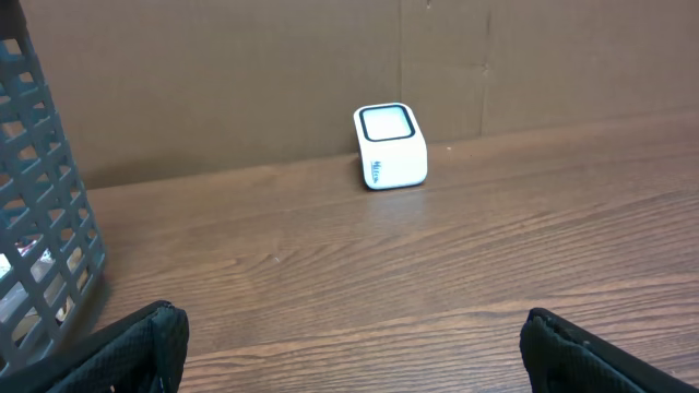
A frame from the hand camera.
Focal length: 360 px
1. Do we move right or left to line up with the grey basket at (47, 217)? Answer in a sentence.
The lateral correction needed for the grey basket at (47, 217) is to the left.
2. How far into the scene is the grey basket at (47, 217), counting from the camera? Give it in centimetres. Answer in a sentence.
Looking through the camera, the grey basket at (47, 217) is about 26.4 centimeters away.
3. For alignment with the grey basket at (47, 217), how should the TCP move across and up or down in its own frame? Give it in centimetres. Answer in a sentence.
In the end effector's frame, pointing the fingers straight at the grey basket at (47, 217) calls for a shift of 22.8 centimeters left and 5.8 centimeters down.
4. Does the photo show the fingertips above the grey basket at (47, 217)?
No.
